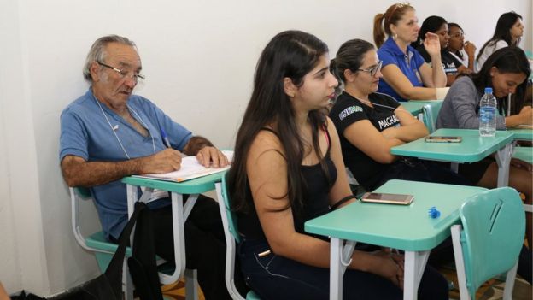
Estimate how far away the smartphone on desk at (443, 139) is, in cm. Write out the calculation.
Edges: (424, 139), (461, 139)
True size ≈ 17.1 cm
Size in pixels = 461 - 424 = 37 px
Focal length ≈ 570 px
Distance = focal length * true size / size in pixels = 570 * 17.1 / 37 = 263.4 cm
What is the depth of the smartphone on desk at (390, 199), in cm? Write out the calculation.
Edges: (361, 197), (413, 200)
True size ≈ 15.6 cm
Size in pixels = sqrt((413 - 361)^2 + (200 - 197)^2) = 52 px
Distance = focal length * true size / size in pixels = 570 * 15.6 / 52 = 171.0 cm
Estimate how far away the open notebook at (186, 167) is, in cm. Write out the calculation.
Edges: (139, 176), (233, 151)
True size ≈ 34.9 cm
Size in pixels = sqrt((233 - 139)^2 + (176 - 151)^2) = 97 px
Distance = focal length * true size / size in pixels = 570 * 34.9 / 97 = 205.1 cm
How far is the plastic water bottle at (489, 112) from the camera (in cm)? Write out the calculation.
Edges: (487, 87), (487, 136)
True size ≈ 25.4 cm
Size in pixels = 136 - 87 = 49 px
Distance = focal length * true size / size in pixels = 570 * 25.4 / 49 = 295.5 cm
